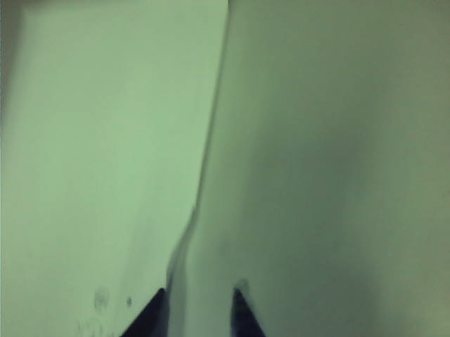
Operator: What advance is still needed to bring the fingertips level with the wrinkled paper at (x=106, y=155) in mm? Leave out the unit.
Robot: 144
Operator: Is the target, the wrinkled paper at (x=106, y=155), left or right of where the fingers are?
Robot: left
